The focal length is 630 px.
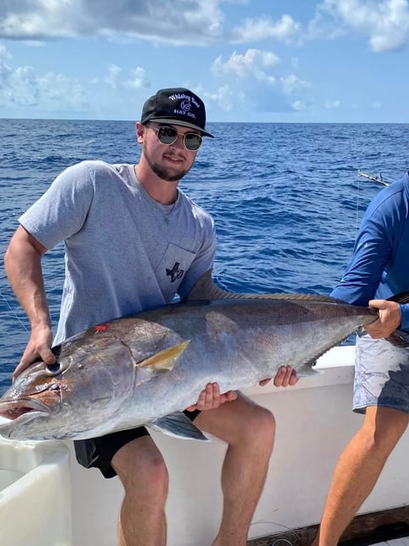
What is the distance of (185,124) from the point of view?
2.33m

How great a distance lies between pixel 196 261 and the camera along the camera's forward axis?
2.54m

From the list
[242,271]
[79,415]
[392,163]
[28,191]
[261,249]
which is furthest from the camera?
[392,163]

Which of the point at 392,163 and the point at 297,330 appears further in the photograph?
the point at 392,163

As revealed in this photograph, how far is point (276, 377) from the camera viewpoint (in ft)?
7.62

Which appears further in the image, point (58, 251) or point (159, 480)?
point (58, 251)

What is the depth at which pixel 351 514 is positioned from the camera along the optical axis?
2.44 m

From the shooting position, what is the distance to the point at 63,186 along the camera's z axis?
2238mm

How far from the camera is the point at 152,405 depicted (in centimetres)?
196

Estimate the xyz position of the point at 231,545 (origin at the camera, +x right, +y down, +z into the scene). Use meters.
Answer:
(0.10, 1.01, 2.35)

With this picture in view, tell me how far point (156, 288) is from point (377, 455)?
107 centimetres

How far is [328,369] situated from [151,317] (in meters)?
0.96

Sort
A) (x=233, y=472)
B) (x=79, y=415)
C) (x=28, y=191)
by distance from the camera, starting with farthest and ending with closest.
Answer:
(x=28, y=191), (x=233, y=472), (x=79, y=415)

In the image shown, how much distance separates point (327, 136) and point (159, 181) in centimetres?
4061

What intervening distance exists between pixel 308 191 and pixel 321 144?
17.9 m

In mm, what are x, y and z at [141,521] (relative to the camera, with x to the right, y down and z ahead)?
(-195, 762, 1939)

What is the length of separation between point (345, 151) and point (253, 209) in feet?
48.8

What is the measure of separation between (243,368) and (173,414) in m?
0.31

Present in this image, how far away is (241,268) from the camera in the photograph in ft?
26.6

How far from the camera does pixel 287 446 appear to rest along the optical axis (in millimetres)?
2693

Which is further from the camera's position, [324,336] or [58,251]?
[58,251]

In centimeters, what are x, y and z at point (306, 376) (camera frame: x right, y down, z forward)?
(40, 41, 247)

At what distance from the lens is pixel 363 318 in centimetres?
247
